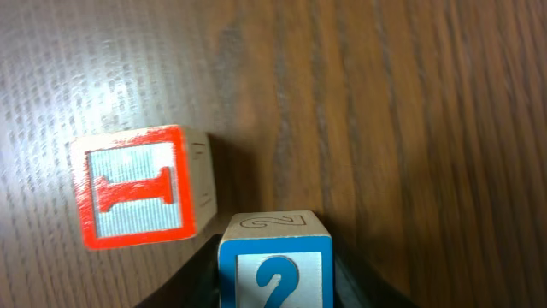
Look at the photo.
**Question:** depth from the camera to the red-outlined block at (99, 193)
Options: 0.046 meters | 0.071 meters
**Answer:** 0.071 meters

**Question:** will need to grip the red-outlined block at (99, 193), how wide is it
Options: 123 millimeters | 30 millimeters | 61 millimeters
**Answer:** 30 millimeters

